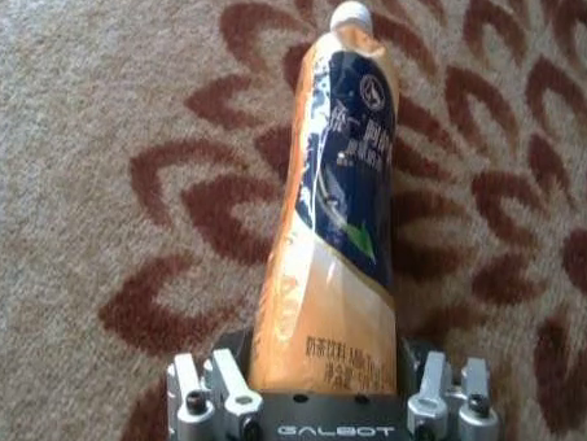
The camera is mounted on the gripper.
Question: How far is the spot at pixel (x=95, y=186) from where the picture was taken (m)? Just the number.
Answer: 0.272

Question: Please identify which of the spot at pixel (x=297, y=191) and the spot at pixel (x=60, y=1) is nearest the camera.
Answer: spot at pixel (x=297, y=191)

Question: Which is nearer in depth, the spot at pixel (x=537, y=100) or the spot at pixel (x=566, y=226)?
Answer: spot at pixel (x=566, y=226)

